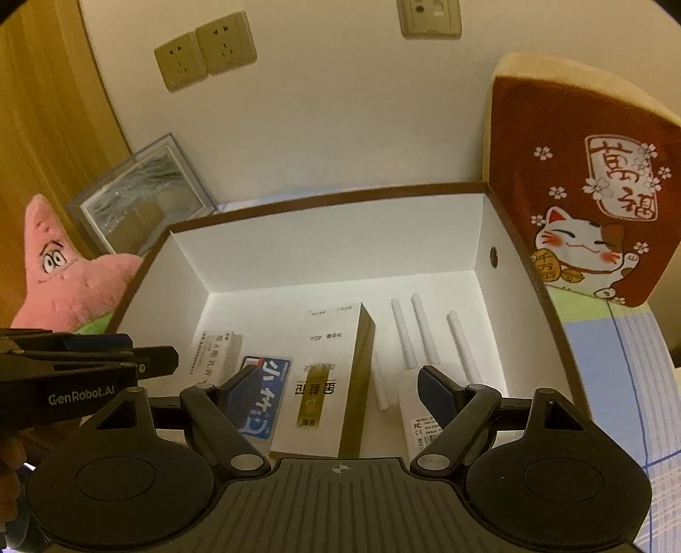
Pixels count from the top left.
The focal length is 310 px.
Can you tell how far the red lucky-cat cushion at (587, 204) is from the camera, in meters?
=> 0.224 meters or so.
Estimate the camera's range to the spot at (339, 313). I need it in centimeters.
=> The depth is 29.0 centimeters.
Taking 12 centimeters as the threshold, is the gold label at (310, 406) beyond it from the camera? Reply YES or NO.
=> YES.
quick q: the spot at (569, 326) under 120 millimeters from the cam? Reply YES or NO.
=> NO.
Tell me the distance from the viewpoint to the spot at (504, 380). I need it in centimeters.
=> Its depth is about 25.4 centimeters.
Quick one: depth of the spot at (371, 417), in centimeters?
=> That's 25.9 centimeters.
